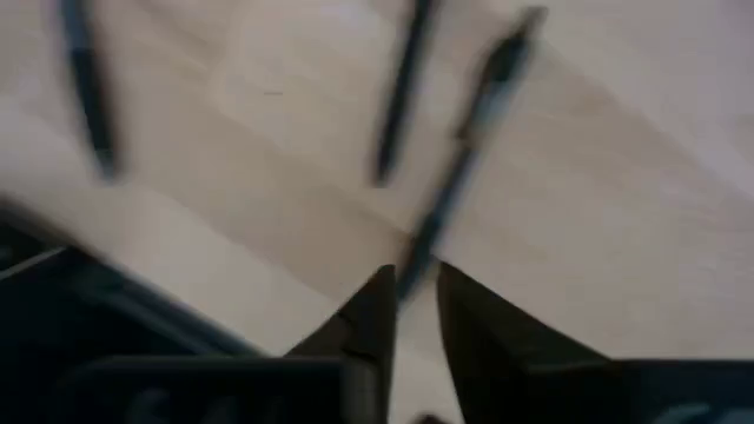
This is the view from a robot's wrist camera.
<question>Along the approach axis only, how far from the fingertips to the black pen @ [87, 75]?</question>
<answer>60 mm</answer>
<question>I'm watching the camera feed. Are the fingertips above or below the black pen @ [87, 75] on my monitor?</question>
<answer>below</answer>
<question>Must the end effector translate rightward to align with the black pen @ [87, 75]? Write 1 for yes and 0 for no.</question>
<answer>0</answer>
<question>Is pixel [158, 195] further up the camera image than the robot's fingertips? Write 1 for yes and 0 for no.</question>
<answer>1</answer>
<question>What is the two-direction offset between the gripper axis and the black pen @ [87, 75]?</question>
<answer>left: 124 mm, then up: 54 mm</answer>
